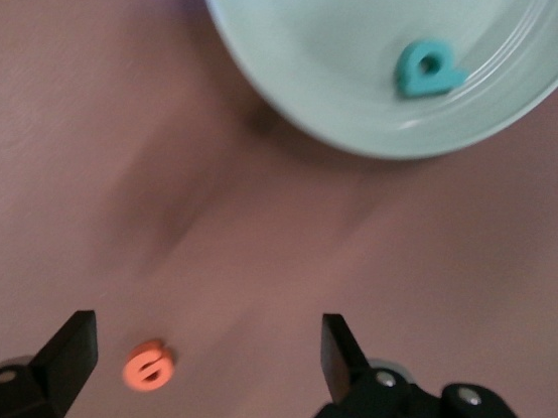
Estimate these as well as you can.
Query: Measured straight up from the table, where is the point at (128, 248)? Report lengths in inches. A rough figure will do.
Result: 0
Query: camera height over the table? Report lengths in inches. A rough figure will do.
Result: 7
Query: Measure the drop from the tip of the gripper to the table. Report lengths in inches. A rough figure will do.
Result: 2
